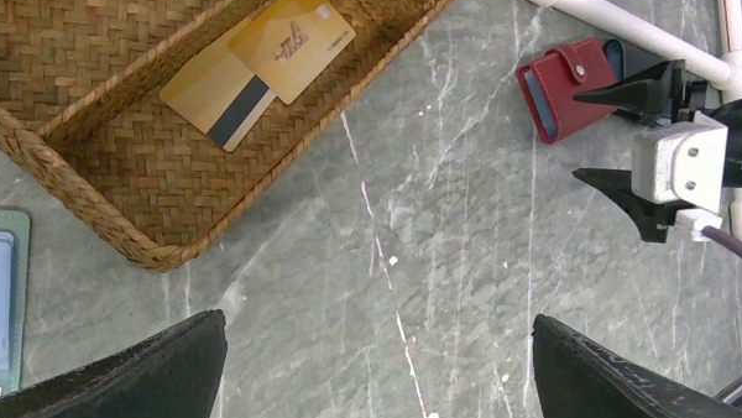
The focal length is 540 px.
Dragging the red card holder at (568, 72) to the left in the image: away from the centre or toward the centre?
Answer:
toward the centre
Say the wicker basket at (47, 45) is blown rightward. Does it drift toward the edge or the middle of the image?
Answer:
the middle
